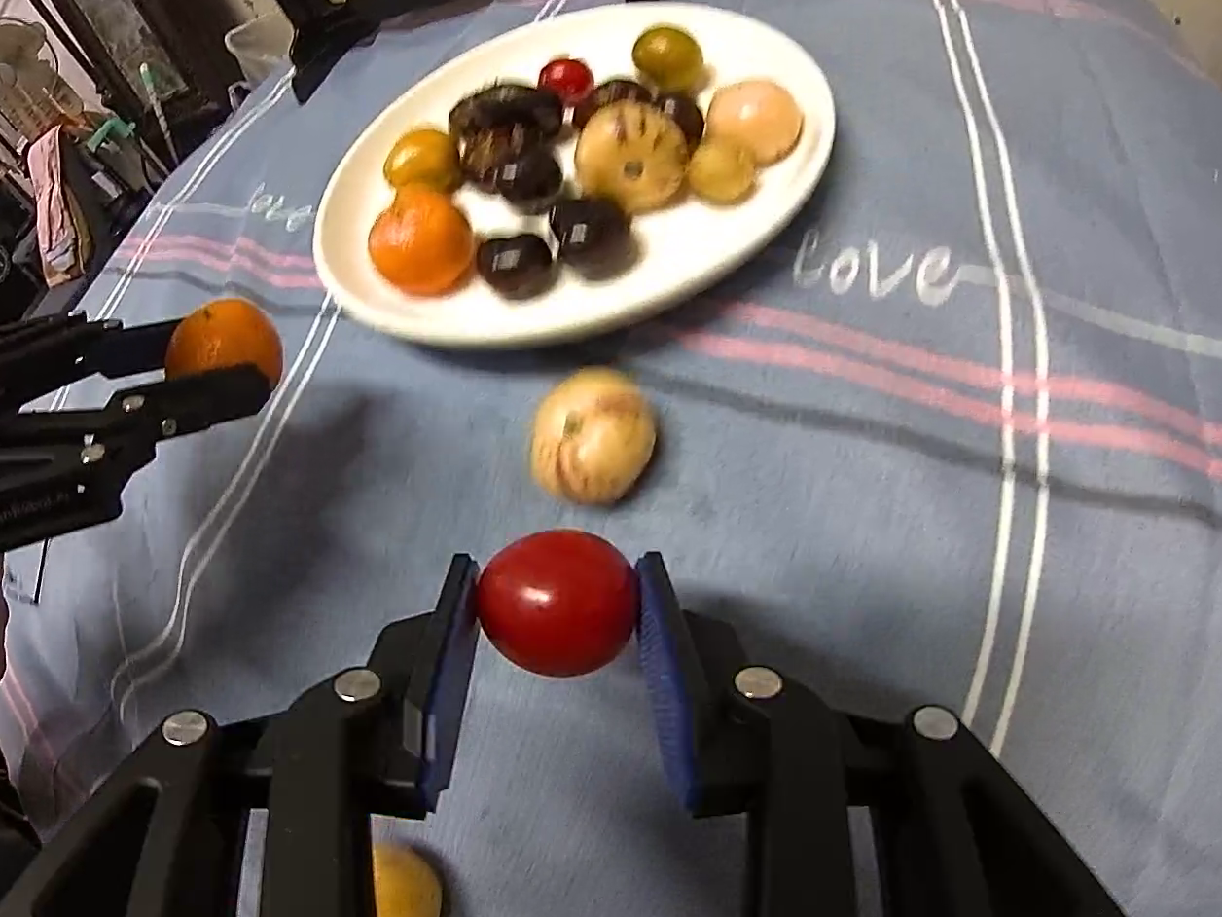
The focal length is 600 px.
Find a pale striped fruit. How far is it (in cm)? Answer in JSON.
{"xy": [594, 435], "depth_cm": 17.6}
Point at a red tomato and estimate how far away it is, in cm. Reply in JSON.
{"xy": [557, 604], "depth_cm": 10.6}
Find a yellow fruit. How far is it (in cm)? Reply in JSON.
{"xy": [404, 898], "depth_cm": 12.4}
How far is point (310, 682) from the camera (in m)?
0.194
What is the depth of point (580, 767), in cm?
15.3
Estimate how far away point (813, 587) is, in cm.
15.7
